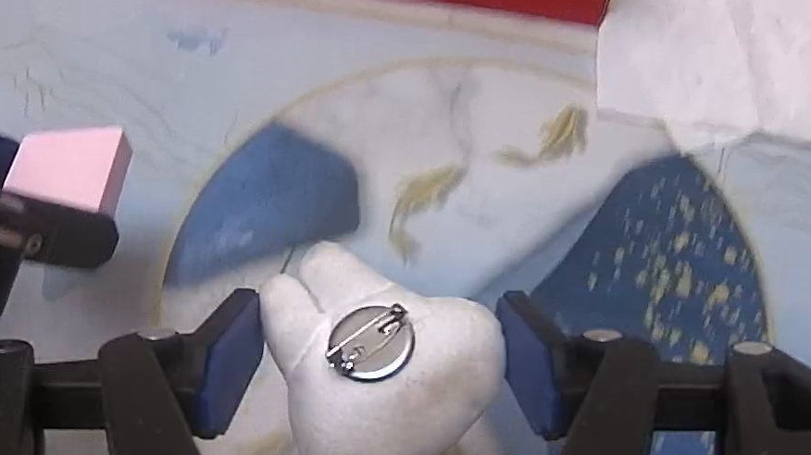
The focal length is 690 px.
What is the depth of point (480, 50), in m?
0.345
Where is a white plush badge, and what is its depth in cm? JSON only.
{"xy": [363, 436], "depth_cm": 12.1}
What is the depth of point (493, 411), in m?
0.229
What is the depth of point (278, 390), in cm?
23.6
